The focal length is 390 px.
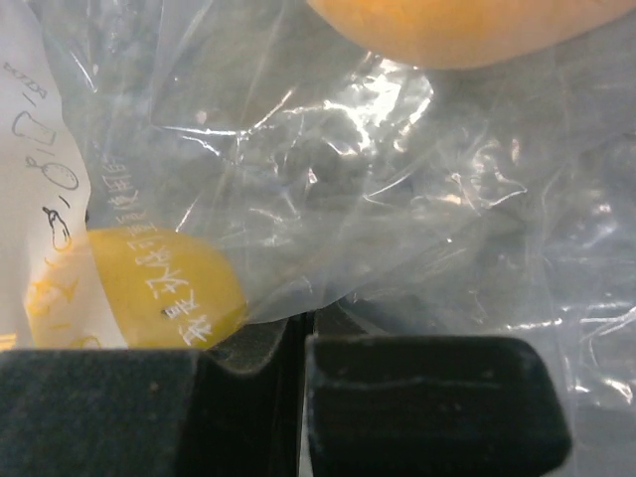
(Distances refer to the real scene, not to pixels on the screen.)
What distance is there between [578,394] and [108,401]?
118 mm

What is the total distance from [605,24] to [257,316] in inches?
4.55

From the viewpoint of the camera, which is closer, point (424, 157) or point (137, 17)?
point (424, 157)

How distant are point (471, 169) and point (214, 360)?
10.5cm

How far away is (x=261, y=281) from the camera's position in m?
0.17

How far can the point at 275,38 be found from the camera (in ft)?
0.52

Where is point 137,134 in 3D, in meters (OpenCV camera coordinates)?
(-0.107, -0.057, 0.221)

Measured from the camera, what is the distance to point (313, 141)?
15.2cm

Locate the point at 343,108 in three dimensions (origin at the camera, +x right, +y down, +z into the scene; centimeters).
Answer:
(0.7, -4.7, 14.3)

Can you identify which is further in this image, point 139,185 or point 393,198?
point 139,185

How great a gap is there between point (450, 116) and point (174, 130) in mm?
143

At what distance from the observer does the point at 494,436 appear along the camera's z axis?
0.03 m

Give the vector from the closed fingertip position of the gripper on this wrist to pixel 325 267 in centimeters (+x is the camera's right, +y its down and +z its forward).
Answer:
(0.3, -0.5, 0.1)

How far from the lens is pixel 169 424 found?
0.03 m

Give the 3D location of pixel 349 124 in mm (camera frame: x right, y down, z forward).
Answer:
(9, -40, 142)

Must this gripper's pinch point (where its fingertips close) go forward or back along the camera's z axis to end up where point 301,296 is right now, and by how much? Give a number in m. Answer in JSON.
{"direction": "back", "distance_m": 0.033}

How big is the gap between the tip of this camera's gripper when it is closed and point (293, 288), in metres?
0.02

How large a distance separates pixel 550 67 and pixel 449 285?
0.07 m

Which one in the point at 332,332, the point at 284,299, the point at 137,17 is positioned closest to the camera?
the point at 332,332

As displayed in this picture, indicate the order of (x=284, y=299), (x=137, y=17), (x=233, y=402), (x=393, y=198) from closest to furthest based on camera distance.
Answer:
(x=233, y=402)
(x=284, y=299)
(x=393, y=198)
(x=137, y=17)

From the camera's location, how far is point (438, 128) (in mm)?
124

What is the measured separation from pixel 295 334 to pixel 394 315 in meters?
0.06

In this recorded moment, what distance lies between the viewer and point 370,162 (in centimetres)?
13.8

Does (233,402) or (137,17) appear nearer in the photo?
(233,402)

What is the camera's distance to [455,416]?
0.099 feet

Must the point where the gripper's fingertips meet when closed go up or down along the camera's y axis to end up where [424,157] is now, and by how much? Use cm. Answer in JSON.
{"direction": "up", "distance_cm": 4.2}

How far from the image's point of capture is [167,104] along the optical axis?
203 millimetres
